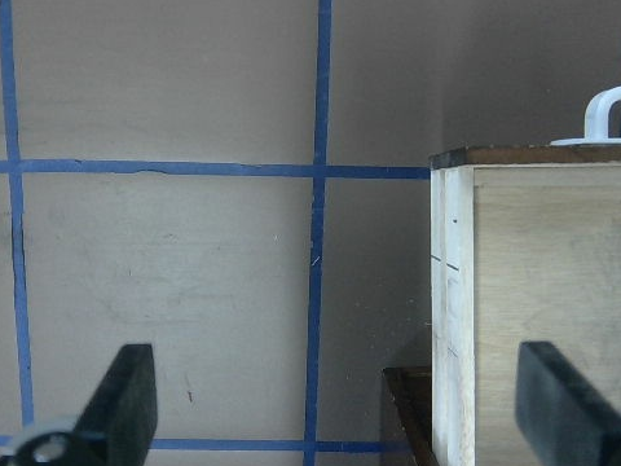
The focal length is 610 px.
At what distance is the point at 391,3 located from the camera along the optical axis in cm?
45.0

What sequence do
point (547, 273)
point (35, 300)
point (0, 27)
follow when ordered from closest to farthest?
point (547, 273)
point (0, 27)
point (35, 300)

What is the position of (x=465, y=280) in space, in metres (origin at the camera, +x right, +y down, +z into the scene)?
(0.084, 0.026, 0.335)

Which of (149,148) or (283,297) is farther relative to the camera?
(283,297)

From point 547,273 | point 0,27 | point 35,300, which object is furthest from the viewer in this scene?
point 35,300

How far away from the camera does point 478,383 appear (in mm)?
389

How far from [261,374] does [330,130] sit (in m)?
0.210

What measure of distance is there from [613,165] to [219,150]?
0.275 m

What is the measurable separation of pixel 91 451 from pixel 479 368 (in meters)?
0.319

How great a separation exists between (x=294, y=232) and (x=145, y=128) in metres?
0.142

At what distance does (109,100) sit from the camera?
0.457 metres

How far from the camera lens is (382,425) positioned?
20.19 inches

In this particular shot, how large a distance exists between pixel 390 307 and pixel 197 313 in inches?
6.23

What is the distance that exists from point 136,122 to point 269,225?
13.2 centimetres

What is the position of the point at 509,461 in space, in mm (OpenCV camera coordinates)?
(125, 144, 393)

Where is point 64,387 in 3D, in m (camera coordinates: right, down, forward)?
(-0.206, 0.129, 0.507)

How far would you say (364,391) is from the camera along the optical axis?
1.700ft

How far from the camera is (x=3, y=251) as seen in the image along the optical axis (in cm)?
47.9

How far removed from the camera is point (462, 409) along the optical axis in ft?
1.142

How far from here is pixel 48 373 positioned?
0.504 metres

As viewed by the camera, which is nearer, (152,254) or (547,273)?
(547,273)

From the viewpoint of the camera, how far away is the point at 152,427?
14.3cm
